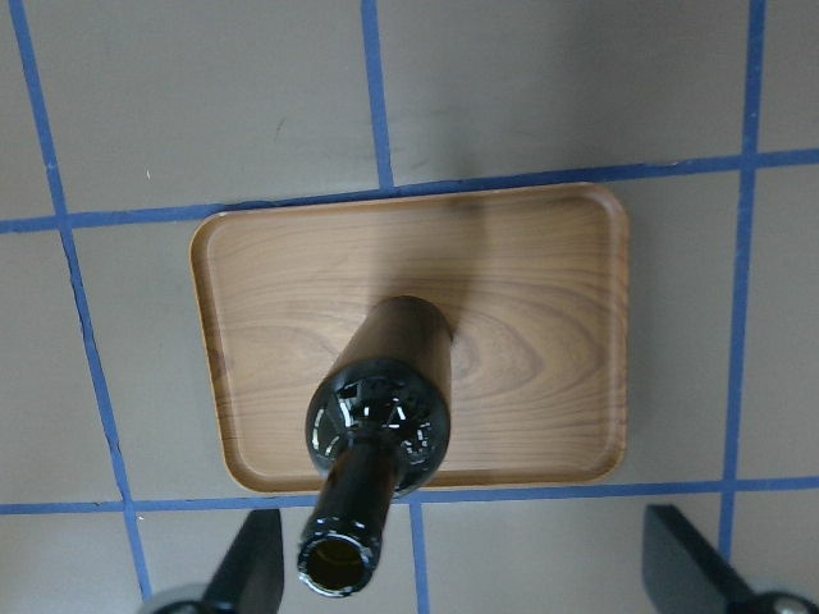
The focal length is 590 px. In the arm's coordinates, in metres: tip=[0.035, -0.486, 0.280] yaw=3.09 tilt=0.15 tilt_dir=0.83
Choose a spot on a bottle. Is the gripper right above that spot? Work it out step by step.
Bottle: at (376, 427)
Where the gripper would land: (465, 301)
Offset right in the picture: about -0.037 m
Offset up in the picture: about -0.017 m
Picture right, in the arm's axes = (cos(yaw), sin(yaw)) = (cos(3.09), sin(3.09)) = (-0.999, 0.052)
Picture up, in the arm's axes = (-sin(yaw), cos(yaw)) = (-0.052, -0.999)
Move = offset right * picture right + offset up * picture up = -0.037 * (-0.999, 0.052) + (-0.017) * (-0.052, -0.999) = (0.038, 0.015) m
New position = tip + move = (0.035, -0.486) + (0.038, 0.015) = (0.073, -0.471) m
Length of the move = sqrt(0.038^2 + 0.015^2) = 0.041 m
Lined up (within 0.02 m)? 0.041 >= 0.02, so no
